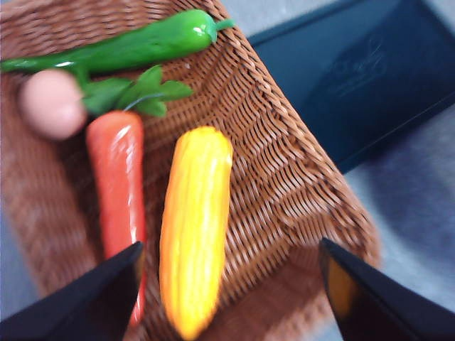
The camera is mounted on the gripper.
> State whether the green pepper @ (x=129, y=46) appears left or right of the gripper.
left
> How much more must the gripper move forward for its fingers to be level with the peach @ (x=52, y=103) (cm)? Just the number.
12.9
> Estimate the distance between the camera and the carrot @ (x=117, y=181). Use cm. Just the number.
22.4
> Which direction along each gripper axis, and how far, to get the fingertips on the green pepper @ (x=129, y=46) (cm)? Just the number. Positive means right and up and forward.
-8.3, 7.3, 17.0
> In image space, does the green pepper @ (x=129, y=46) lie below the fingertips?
no
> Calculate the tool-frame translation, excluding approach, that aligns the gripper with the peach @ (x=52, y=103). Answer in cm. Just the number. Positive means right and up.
-13.0, 3.5
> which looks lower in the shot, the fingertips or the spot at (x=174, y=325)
the spot at (x=174, y=325)
